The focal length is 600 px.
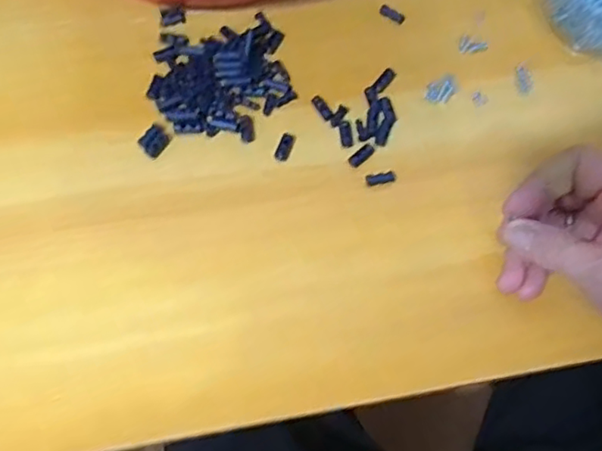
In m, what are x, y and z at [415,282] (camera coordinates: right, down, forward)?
(0.072, 0.036, 0.373)

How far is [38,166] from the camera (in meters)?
0.401

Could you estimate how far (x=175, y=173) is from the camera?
399mm

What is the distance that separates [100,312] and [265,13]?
0.247m

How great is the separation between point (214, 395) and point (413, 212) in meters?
0.169

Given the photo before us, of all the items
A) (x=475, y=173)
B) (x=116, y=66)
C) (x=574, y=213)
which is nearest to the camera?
(x=574, y=213)

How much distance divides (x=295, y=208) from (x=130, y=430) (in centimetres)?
16.6

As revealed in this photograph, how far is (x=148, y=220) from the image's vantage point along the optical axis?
0.384m

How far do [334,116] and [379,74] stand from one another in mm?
47

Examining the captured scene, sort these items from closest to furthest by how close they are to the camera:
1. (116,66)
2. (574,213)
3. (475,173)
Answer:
(574,213) < (475,173) < (116,66)

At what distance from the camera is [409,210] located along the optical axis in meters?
0.390

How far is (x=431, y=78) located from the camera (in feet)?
1.416

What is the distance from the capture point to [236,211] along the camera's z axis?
1.274ft

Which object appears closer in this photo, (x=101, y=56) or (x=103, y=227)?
(x=103, y=227)

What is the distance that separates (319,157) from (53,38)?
21.4 centimetres

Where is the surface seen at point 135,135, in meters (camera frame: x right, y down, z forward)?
(-0.110, -0.059, 0.412)

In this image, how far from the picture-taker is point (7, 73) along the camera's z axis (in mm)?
435

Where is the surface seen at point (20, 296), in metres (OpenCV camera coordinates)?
(-0.162, 0.041, 0.353)

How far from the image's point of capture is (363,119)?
0.416 m

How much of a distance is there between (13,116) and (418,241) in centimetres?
28.4

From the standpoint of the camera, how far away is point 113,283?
1.204ft

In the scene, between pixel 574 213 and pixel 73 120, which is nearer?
pixel 574 213

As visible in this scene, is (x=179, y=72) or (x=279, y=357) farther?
(x=179, y=72)
